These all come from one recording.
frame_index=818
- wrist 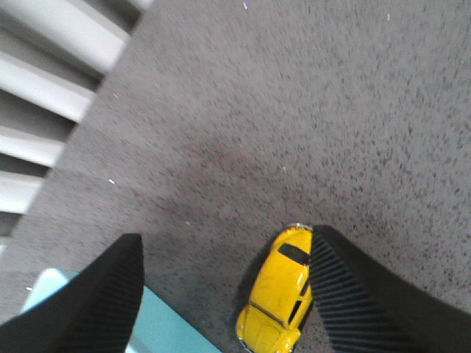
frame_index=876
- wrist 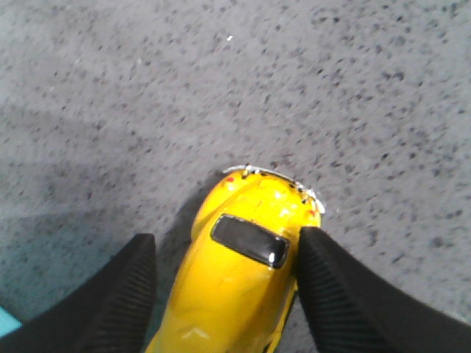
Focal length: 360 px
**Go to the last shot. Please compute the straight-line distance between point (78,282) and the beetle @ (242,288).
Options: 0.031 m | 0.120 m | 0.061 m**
0.120 m

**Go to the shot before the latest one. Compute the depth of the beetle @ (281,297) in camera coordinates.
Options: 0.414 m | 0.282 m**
0.282 m

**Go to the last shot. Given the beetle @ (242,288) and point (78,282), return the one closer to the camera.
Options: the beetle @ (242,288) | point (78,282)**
the beetle @ (242,288)

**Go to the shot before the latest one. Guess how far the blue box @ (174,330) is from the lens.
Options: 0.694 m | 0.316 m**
0.316 m

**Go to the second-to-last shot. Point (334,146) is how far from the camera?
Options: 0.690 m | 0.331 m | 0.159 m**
0.331 m

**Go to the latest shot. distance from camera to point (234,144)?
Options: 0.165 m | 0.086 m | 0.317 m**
0.165 m

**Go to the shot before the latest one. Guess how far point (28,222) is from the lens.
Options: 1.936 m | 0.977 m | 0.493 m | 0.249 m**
0.493 m

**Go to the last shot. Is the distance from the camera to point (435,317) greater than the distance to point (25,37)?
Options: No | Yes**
No

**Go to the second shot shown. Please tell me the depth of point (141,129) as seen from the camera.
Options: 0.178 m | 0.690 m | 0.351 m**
0.178 m

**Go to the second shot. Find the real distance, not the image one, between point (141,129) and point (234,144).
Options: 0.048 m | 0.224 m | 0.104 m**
0.048 m

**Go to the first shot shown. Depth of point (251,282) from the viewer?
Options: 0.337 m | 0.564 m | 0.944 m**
0.337 m

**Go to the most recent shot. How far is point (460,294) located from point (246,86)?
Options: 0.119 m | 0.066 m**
0.119 m

